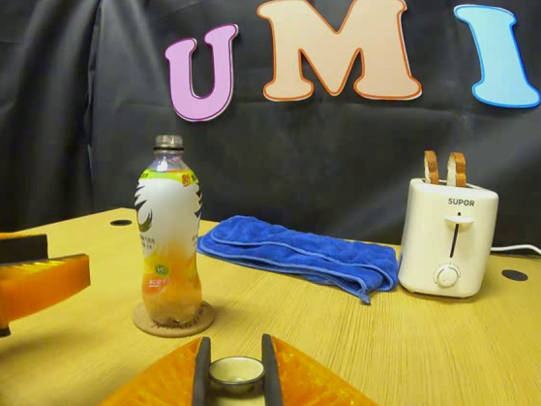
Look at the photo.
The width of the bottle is two inches.
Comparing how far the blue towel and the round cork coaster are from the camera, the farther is the blue towel.
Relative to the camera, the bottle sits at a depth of ten inches.
